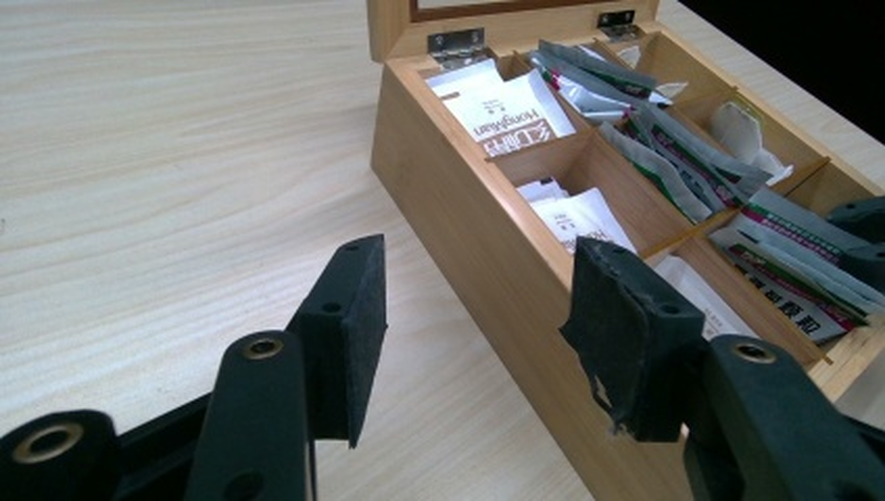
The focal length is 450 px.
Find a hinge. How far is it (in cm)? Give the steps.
Position in the image: (456, 46)
Edge pixels: (454, 31), (459, 66)
Span in the image = √((459 − 454)² + (66 − 31)²) = 35 px
True span ≈ 1.9 cm
Depth = focal length × true span / span in the image = 450 × 1.9 / 35 = 24.4 cm
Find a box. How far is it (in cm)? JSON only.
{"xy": [501, 257], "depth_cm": 19.7}
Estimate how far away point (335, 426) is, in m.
0.079
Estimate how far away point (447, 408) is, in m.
0.207
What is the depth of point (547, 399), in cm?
20.2
